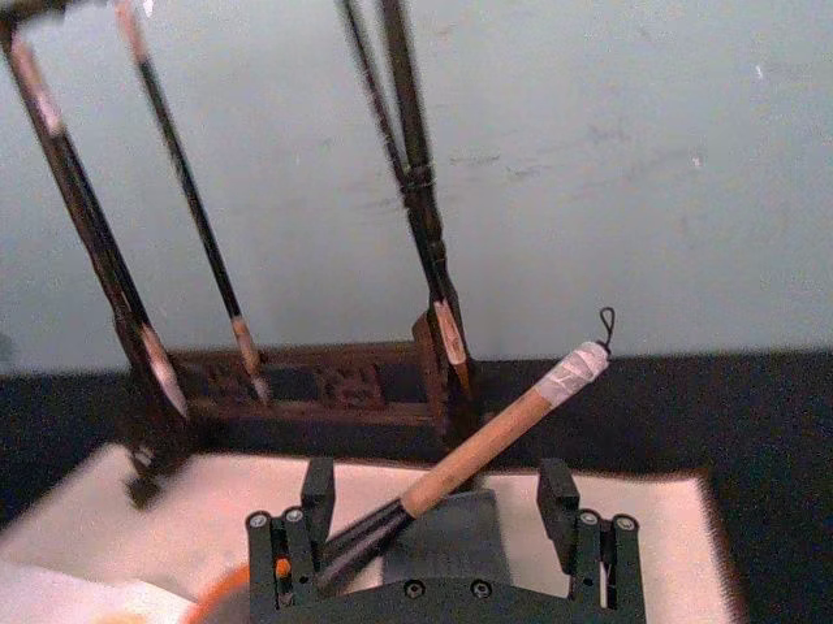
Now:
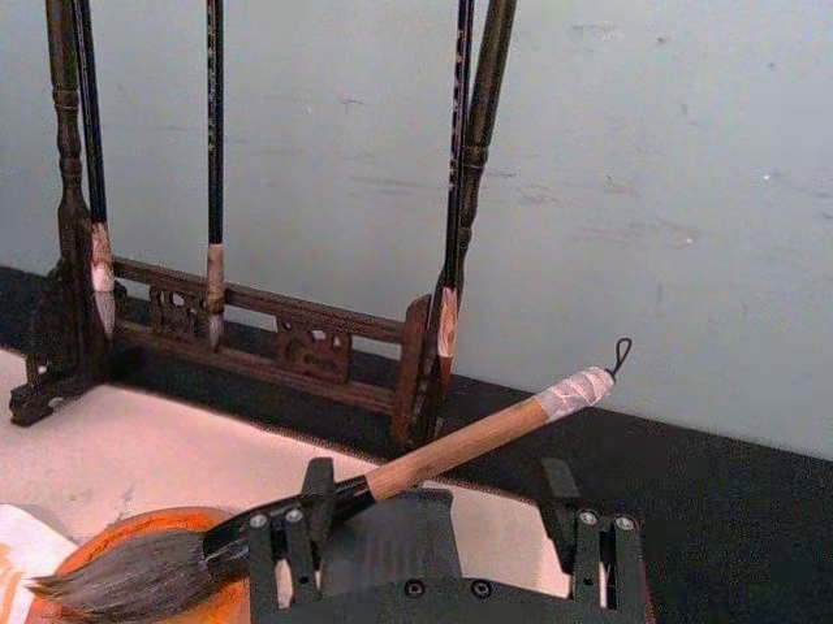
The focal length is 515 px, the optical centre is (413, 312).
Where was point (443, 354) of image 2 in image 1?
[454, 362]
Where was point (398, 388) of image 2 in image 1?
[430, 401]
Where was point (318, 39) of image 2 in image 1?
[283, 95]
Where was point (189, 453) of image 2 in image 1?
[274, 500]
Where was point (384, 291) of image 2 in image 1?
[417, 302]
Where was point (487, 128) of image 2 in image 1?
[423, 144]
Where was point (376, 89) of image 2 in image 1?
[347, 120]
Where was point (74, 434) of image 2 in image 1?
[181, 506]
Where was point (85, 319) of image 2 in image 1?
[162, 406]
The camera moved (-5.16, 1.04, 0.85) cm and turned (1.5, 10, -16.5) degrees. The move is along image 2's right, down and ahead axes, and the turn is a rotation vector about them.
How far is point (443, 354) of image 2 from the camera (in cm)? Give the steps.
In image 1: (454, 362)
Lens distortion: small
With the camera's turn undone = (454, 362) rotated by (-1.5, -10, 16.5) degrees = (347, 372)
Disparity in x = 347 − 443 = -96 px
Pixels from centre = 347 − 413 = -66 px
Depth = (focal length × move right − pixels from centre × move ahead) / disparity = (515 × (-5.16) − (-66) × 0.85) / (-96) = (-2657.4 − (-56.1)) / (-96) = -2601.3 / (-96) = 27.1 cm
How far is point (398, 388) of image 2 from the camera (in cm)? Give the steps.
In image 1: (430, 401)
Lens distortion: small
With the camera's turn undone = (430, 401) rotated by (-1.5, -10, 16.5) degrees = (312, 404)
Disparity in x = 312 − 398 = -86 px
Pixels from centre = 312 − 413 = -101 px
Depth = (focal length × move right − pixels from centre × move ahead) / disparity = (515 × (-5.16) − (-101) × 0.85) / (-86) = (-2657.4 − (-85.85)) / (-86) = -2571.55 / (-86) = 29.9 cm
